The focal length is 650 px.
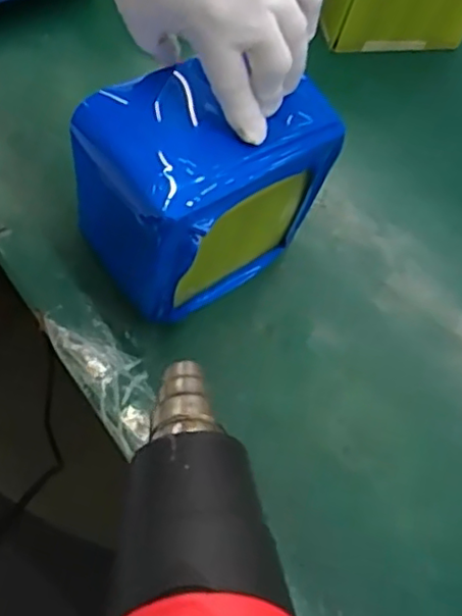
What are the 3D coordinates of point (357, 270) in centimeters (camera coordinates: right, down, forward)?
(9.8, -3.2, 52.6)

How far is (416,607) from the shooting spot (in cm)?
44.5

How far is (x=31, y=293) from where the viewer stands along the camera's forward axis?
47.9 cm

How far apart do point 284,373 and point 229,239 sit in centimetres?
10.5

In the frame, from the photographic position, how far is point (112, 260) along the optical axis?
48.7 cm

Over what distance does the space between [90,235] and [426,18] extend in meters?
0.397

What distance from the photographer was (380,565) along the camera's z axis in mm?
452

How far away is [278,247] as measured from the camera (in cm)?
50.7

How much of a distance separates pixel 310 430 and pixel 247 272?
12.2cm

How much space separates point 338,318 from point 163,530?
274mm

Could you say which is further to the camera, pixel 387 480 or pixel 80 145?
pixel 387 480

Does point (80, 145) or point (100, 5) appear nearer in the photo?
point (80, 145)

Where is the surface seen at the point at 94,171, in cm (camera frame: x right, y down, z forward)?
(-9.4, -9.4, 43.1)

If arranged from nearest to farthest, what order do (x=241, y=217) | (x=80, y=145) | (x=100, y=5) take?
1. (x=80, y=145)
2. (x=241, y=217)
3. (x=100, y=5)

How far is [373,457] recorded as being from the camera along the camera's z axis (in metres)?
0.480

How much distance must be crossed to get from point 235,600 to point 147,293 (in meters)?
0.274

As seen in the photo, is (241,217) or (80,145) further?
(241,217)

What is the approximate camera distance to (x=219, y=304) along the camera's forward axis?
0.502 meters

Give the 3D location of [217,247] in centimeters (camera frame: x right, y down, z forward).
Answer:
(-1.1, -4.6, 48.0)

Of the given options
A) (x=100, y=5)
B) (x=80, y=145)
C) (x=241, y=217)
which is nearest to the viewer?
(x=80, y=145)

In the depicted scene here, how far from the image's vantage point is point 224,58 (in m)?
0.344

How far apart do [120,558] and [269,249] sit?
282mm

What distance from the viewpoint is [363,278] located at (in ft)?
1.720
